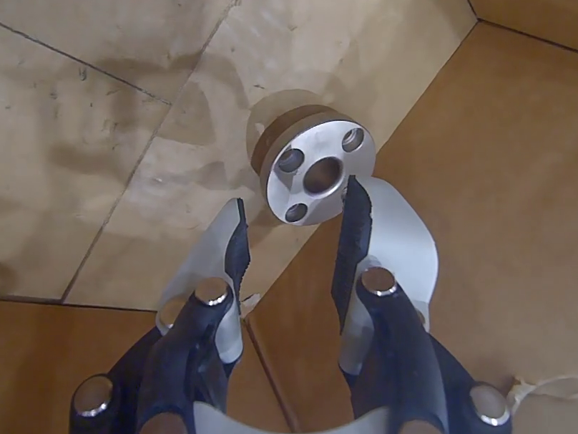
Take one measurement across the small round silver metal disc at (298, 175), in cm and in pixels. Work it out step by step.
True size ≈ 5.2 cm
Edge pixels: (271, 210), (347, 116)
Apparent size = √((347 − 271)² + (210 − 116)²) = 121 px
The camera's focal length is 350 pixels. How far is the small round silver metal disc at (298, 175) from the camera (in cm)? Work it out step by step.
Depth = focal length × true size ÷ apparent size = 350 × 5.2 ÷ 121 = 15.0 cm
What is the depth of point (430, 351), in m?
0.073
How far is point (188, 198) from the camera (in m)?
0.160
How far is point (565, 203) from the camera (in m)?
0.125
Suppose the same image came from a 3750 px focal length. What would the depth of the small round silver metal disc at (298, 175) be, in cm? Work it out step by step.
Depth = focal length × true size ÷ apparent size = 3750 × 5.2 ÷ 121 = 161.2 cm
